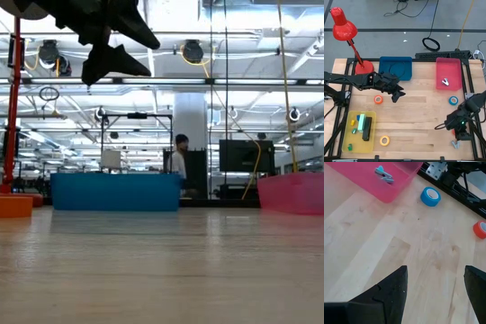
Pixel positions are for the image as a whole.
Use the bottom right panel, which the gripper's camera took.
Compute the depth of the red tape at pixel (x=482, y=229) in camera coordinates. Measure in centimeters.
The depth is 48.2 centimeters.
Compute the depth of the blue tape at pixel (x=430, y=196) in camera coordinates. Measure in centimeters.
The depth is 44.8 centimeters.
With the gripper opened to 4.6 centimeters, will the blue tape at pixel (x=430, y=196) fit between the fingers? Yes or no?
No
